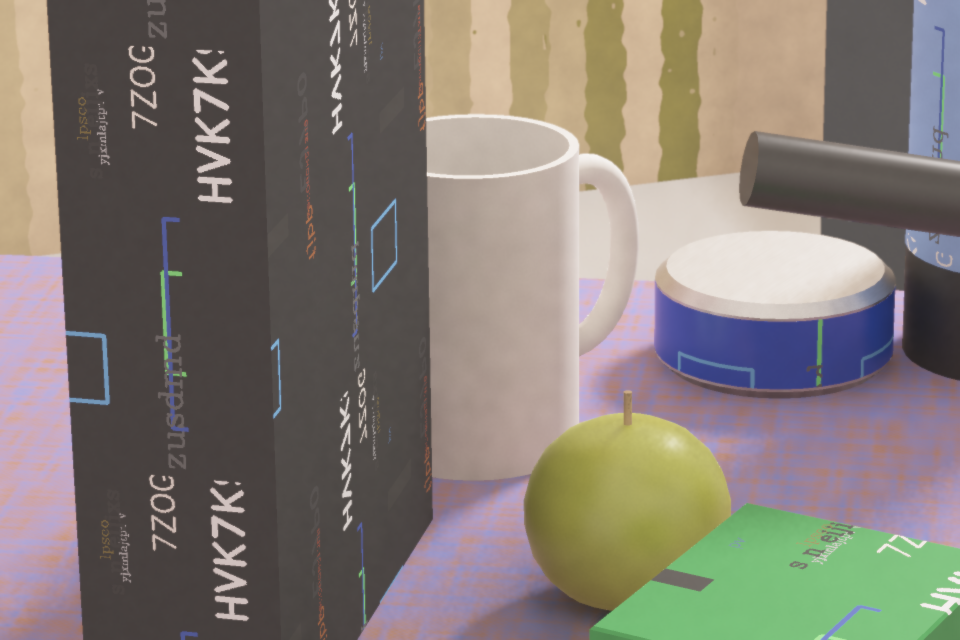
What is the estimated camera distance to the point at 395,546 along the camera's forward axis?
1.02 meters

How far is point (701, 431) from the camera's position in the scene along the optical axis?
1133 millimetres

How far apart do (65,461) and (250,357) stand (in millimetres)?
252

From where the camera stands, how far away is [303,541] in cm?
91.8

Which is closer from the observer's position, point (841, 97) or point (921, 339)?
point (921, 339)

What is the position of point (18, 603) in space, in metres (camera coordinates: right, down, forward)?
(-0.140, 0.086, 1.011)

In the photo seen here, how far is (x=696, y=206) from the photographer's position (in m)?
4.06

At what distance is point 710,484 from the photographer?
982 mm

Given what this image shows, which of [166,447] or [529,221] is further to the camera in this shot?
[529,221]

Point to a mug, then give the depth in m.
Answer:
(513, 287), 1.075 m

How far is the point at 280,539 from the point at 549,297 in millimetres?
213

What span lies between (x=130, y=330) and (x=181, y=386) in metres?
0.02

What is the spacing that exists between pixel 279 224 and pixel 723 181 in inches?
129.91

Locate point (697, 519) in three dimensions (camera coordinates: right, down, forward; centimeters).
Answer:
(6.3, 5.8, 97.6)

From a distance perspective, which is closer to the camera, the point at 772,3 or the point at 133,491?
the point at 133,491

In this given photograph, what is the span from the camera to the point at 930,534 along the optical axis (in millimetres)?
1052

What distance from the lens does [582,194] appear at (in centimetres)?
410.9

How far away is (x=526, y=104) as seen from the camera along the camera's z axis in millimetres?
4056
